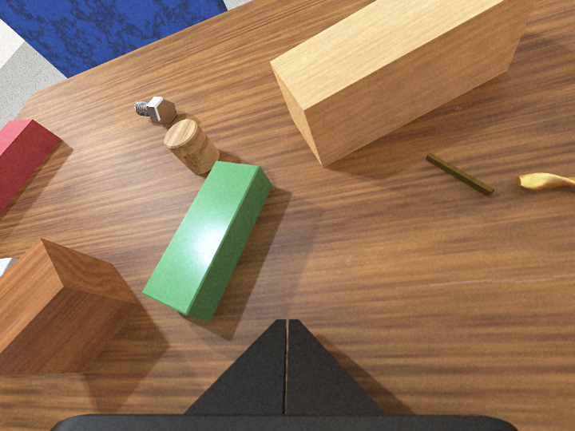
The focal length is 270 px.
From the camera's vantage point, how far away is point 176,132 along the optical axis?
6.43 inches

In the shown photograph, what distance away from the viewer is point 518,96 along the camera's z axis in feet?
0.431

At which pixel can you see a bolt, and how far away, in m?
(157, 110), 0.209 m

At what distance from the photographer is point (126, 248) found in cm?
17.0

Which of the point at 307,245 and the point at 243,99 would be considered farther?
the point at 243,99

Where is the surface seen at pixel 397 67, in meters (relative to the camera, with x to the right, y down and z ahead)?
(0.048, -0.064, 0.115)

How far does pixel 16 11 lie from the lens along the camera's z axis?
99.6 cm

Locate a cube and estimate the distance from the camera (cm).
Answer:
[59, 310], 11.4 cm

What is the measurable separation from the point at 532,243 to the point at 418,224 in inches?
1.54

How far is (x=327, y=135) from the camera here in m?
0.132

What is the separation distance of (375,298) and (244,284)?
2.42 inches

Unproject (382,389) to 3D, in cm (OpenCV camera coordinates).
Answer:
(3.4, 6.2, 9.4)

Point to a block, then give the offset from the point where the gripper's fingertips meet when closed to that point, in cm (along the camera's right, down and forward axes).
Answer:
[210,240], offset (-3.7, -3.4, 1.9)

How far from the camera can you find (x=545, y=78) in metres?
0.131

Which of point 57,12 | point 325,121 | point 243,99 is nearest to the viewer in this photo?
point 325,121

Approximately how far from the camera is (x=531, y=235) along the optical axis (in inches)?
4.01

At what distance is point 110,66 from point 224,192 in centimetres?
32.2

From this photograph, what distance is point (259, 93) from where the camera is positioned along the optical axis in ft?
0.665

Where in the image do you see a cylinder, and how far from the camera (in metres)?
(192, 146), 0.160 metres

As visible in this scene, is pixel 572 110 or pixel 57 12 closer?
pixel 572 110

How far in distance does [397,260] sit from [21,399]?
206mm
